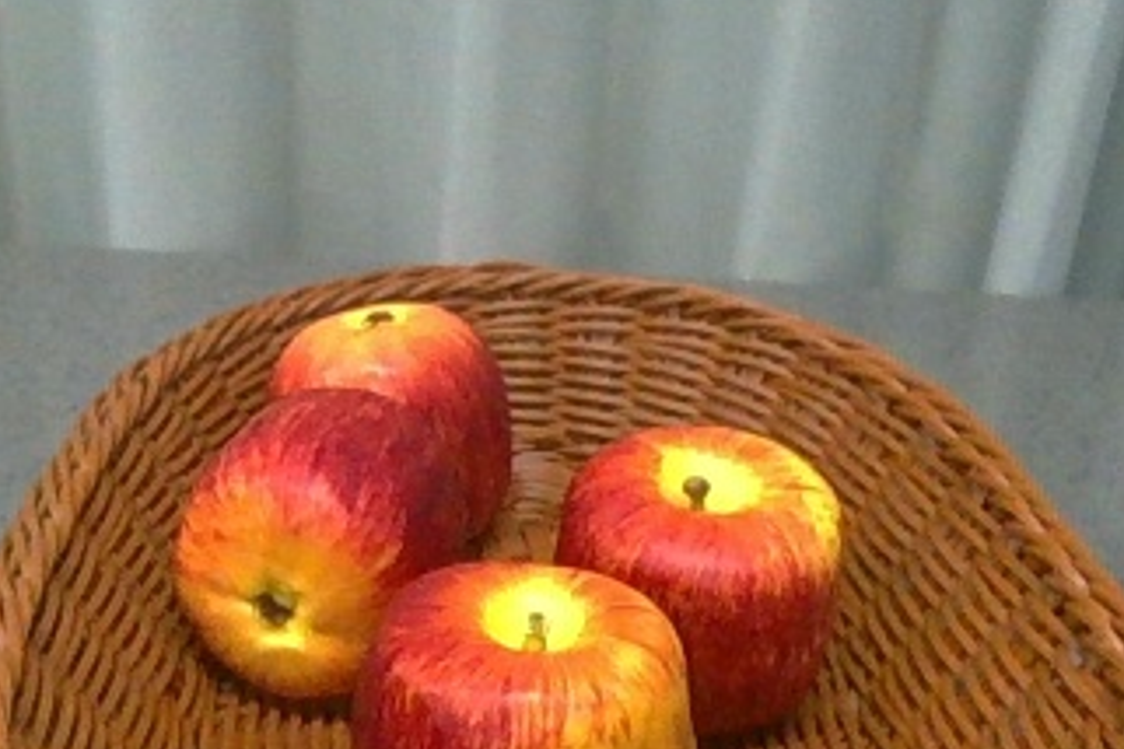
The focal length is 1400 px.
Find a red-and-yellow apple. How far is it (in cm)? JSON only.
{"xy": [327, 502], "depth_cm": 30.9}
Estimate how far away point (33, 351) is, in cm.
55.6
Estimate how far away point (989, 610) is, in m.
0.319
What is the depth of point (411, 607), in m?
0.270
